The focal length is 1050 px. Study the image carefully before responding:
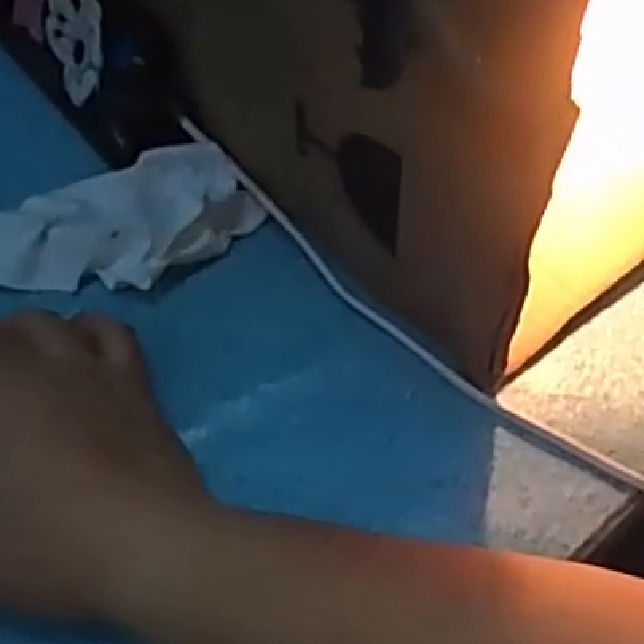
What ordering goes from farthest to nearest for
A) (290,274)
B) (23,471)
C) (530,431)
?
(290,274)
(530,431)
(23,471)

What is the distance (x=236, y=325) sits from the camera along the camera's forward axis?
1.440 feet

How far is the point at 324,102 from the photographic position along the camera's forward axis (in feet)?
1.240

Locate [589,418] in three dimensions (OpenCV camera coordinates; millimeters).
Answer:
(106, 38, 412)

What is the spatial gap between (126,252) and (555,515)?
0.207 metres

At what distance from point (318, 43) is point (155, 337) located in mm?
143

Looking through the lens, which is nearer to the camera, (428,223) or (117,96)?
(428,223)

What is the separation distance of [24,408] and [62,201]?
15.1cm

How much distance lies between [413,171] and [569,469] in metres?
0.134

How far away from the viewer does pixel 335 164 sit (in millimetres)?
400

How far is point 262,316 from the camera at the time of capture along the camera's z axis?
0.441 m

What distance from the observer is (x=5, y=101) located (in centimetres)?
61.3

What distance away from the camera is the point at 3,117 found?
1.990 feet

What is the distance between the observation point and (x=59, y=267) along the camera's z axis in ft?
1.465

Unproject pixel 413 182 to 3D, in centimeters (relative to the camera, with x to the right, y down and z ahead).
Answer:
(3.2, -4.8, 36.0)

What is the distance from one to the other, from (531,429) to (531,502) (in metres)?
0.030

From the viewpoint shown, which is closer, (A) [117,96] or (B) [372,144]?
(B) [372,144]

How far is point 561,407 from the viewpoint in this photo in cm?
41.6

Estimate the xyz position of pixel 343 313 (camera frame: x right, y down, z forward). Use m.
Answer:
(0.009, -0.004, 0.441)

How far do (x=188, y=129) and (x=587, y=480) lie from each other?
0.774 feet

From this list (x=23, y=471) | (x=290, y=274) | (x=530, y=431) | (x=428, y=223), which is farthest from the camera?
(x=290, y=274)

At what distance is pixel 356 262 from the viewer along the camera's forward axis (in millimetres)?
429
